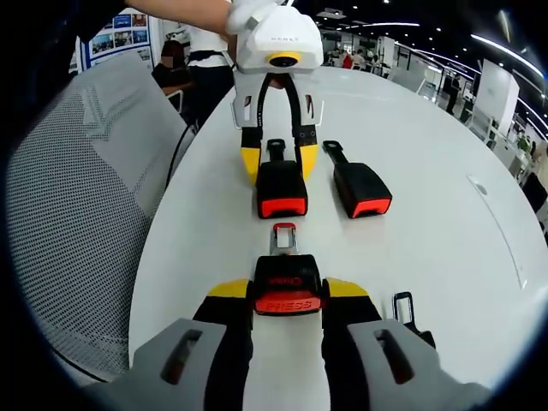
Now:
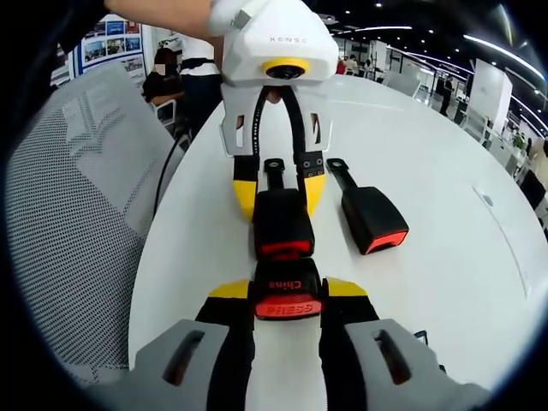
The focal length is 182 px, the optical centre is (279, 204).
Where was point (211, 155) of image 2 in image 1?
[219, 137]
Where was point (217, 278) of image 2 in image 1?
[220, 235]
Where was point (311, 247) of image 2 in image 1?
[305, 206]
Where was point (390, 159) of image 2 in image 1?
[384, 144]
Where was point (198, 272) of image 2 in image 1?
[203, 230]
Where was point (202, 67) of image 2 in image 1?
[210, 59]
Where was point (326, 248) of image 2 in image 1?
[317, 212]
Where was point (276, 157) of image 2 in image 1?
[277, 138]
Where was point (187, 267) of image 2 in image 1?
[194, 227]
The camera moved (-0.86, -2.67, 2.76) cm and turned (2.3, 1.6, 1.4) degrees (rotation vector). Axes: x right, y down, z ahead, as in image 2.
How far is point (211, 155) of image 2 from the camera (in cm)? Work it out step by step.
Match in image 1: (219, 137)
Lens distortion: too large to triangulate
Depth by eye ≈ 29.4 cm
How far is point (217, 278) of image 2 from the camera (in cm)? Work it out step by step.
Match in image 1: (220, 235)
Lens distortion: too large to triangulate
Depth by eye ≈ 14.8 cm
